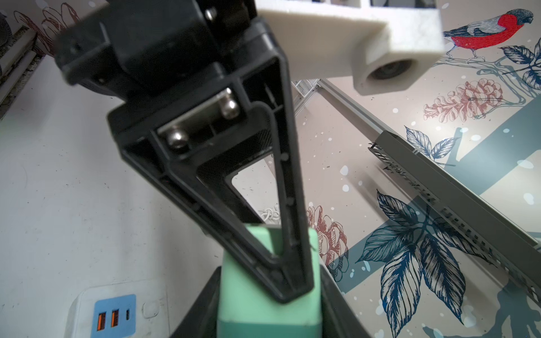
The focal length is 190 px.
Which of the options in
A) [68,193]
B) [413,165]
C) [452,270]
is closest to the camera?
[68,193]

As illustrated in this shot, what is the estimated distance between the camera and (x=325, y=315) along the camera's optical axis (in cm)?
7.5

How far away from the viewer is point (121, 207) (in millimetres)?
286

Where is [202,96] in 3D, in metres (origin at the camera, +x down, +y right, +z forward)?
(-0.021, -0.021, 0.060)

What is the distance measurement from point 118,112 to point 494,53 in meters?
0.87

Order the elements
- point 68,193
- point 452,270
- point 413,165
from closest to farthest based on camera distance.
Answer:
point 68,193
point 413,165
point 452,270

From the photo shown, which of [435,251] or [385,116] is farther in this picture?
[385,116]

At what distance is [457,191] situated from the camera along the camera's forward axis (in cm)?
38.0

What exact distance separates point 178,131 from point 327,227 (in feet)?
2.28

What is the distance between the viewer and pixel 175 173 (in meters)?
0.07

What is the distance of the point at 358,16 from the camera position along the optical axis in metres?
0.08

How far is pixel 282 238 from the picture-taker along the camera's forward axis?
73mm

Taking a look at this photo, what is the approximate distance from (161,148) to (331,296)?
0.08m

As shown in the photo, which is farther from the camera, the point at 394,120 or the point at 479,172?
the point at 394,120

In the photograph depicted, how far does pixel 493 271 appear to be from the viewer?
1.436ft

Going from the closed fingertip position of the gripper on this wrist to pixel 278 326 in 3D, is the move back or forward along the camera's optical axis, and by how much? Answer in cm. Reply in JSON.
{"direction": "back", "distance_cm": 2.4}

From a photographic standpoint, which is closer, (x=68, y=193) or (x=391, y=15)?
(x=391, y=15)

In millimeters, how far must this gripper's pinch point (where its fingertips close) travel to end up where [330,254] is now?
640

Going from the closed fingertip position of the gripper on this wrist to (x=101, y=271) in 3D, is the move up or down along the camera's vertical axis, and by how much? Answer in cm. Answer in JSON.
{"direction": "down", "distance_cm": 6.5}

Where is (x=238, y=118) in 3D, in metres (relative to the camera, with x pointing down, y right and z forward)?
(-0.016, -0.011, 0.069)

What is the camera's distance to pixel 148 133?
0.06 meters

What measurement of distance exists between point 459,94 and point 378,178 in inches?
12.42

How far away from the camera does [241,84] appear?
0.199ft

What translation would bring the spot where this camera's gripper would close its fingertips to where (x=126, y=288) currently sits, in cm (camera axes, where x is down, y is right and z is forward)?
(7.2, -15.2, 10.7)

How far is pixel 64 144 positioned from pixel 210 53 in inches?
14.76

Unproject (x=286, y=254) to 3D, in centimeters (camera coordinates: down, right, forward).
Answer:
(3.0, 0.6, 6.8)

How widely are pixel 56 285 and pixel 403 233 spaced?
709mm
